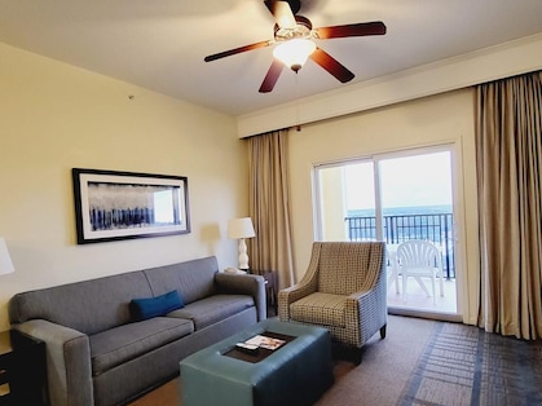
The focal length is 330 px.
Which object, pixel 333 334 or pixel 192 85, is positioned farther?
pixel 192 85

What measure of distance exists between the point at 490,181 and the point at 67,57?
157 inches

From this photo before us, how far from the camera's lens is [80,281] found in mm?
2900

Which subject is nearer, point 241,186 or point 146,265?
point 146,265

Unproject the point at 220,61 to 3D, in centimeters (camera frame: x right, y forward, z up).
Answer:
(-45, 306, 127)

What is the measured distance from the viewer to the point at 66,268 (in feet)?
9.38

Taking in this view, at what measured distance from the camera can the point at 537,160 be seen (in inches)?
114

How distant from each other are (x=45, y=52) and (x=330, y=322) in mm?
3263

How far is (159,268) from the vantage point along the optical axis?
3.39 m

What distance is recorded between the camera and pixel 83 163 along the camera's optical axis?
3.06m

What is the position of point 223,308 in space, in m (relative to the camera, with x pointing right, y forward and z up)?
(-0.46, 3.15, -1.04)

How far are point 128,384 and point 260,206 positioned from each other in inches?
110

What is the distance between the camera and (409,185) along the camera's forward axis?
12.5ft

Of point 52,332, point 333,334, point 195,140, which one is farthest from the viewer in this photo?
point 195,140

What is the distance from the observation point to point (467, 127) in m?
3.32

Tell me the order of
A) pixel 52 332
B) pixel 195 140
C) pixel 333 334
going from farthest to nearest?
pixel 195 140 → pixel 333 334 → pixel 52 332

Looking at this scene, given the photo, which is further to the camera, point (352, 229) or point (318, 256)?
point (352, 229)

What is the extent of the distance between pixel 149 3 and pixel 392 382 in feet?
10.2

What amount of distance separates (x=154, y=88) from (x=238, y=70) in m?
1.02

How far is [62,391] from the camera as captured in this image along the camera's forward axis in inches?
79.4

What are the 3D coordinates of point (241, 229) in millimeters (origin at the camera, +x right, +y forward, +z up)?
(-362, 4110, -350)

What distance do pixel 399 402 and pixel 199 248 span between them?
2.74 meters

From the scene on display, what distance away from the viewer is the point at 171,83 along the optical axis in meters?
3.51
